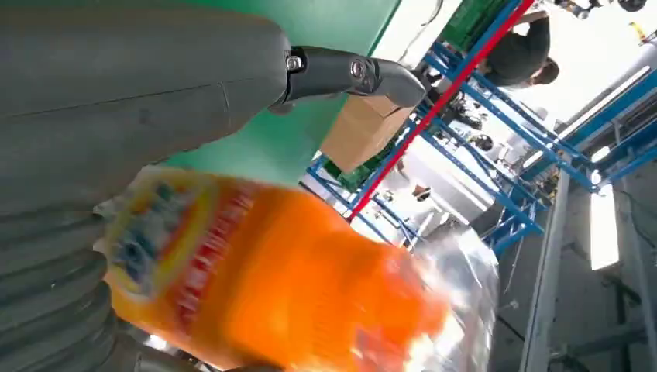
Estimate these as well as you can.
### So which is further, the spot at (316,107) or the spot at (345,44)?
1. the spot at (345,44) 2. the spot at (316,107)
2.

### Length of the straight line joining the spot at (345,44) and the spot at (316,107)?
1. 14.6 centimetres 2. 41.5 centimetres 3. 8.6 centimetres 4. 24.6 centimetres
1.

